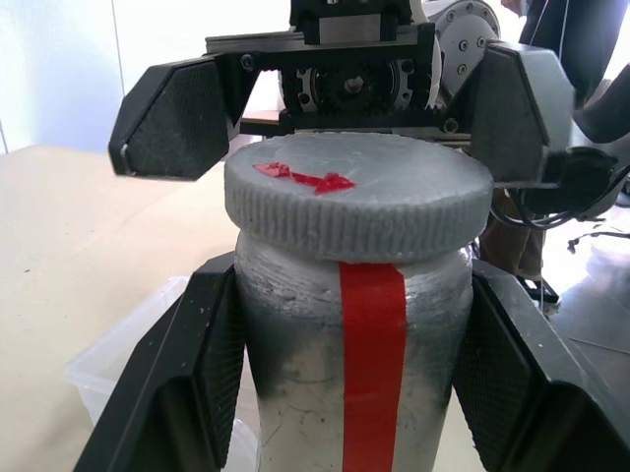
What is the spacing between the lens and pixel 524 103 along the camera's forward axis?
0.072 m

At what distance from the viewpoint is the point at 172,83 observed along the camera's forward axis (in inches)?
3.38

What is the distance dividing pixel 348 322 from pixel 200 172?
2.37 inches

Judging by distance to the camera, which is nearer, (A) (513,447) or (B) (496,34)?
(A) (513,447)

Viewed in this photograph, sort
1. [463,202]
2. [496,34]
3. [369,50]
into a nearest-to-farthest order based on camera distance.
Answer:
[463,202] → [369,50] → [496,34]

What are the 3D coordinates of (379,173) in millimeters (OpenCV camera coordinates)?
(11, -11, 68)

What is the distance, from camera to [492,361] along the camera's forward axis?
0.223 ft

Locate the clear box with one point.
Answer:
(122, 353)

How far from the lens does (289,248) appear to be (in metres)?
0.062

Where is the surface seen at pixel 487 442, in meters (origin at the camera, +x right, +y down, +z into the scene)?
(0.031, 0.038, 0.070)

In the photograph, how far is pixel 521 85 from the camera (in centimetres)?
7.3

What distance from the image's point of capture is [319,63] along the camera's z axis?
0.124 m

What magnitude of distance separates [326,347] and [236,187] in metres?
0.031

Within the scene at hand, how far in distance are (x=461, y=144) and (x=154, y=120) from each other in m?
0.096

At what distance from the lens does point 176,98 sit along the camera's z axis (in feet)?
0.288

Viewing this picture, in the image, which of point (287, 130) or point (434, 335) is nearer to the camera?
point (434, 335)

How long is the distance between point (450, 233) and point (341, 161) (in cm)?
2.4

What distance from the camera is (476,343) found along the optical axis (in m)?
0.074
